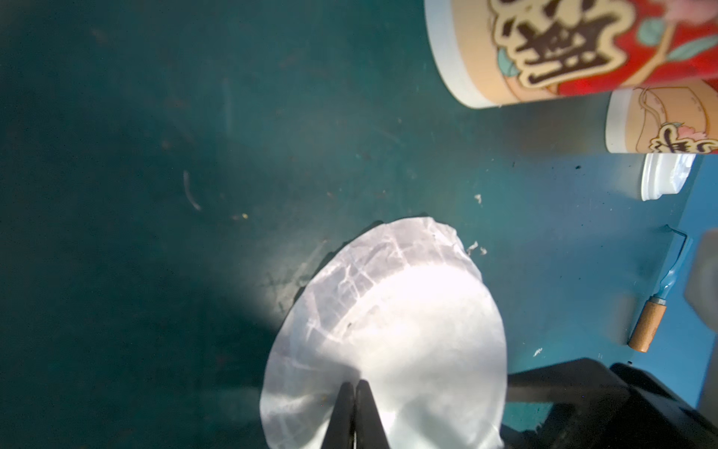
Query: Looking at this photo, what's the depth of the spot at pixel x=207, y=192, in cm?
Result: approx. 5.9 cm
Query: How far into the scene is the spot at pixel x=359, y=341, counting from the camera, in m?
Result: approx. 0.084 m
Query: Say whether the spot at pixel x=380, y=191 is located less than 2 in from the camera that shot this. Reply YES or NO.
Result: NO
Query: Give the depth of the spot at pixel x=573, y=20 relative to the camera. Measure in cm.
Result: approx. 5.7 cm
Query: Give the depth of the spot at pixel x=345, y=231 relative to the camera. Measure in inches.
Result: approx. 3.1 in
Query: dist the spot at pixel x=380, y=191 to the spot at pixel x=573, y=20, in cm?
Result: approx. 5.8 cm
